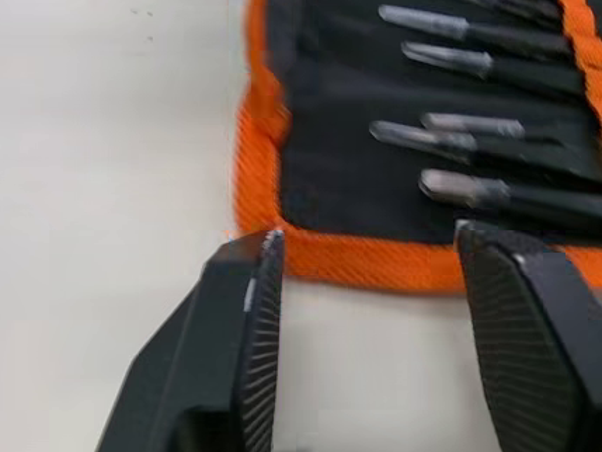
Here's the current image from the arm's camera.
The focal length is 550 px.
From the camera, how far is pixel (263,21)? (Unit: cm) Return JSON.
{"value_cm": 11.5}
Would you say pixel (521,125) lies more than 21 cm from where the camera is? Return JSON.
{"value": false}
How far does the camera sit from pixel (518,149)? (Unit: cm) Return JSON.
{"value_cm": 12.6}
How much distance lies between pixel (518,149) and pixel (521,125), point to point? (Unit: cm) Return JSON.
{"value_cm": 1.1}
